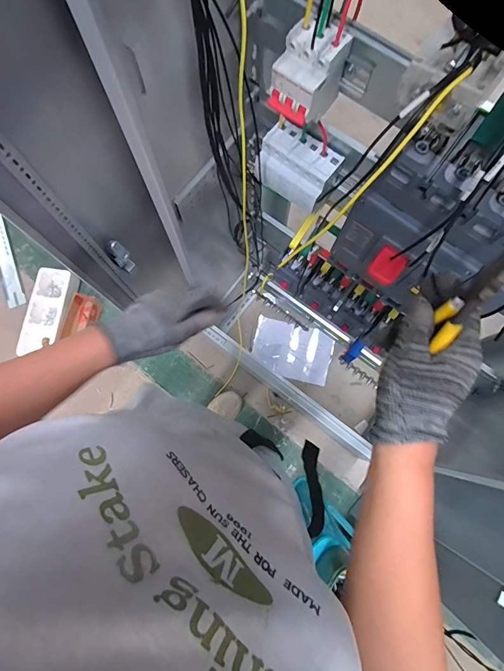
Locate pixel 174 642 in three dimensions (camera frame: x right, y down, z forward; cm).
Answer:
(-3.4, 13.3, 16.2)

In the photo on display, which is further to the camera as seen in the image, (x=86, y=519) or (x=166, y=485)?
(x=166, y=485)

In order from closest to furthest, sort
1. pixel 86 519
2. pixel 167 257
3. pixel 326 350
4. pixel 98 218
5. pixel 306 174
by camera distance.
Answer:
pixel 86 519, pixel 306 174, pixel 98 218, pixel 167 257, pixel 326 350

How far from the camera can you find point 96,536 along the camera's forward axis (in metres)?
0.182

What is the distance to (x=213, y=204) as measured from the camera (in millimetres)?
731

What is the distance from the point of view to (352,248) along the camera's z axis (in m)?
0.495

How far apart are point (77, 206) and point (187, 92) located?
235 mm

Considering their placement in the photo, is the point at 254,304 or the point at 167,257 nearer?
the point at 167,257

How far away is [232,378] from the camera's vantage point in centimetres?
136.0

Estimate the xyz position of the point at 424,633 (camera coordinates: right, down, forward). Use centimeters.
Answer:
(12.9, 22.4, 28.1)

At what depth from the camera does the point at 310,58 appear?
1.255 ft

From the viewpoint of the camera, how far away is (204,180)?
2.041 ft

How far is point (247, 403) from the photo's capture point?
4.461 feet

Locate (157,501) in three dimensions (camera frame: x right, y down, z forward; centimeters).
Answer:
(-5.3, 9.3, 21.1)

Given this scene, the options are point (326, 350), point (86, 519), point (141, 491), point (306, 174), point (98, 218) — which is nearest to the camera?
point (86, 519)

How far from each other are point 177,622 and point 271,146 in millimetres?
533

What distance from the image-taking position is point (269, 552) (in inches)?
9.19

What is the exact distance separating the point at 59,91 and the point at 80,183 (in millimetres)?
162

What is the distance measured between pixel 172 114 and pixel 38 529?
19.61 inches

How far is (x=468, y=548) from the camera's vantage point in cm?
71.9

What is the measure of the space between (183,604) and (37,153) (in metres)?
0.484

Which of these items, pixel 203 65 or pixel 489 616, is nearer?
pixel 203 65

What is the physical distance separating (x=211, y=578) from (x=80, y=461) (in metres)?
0.094
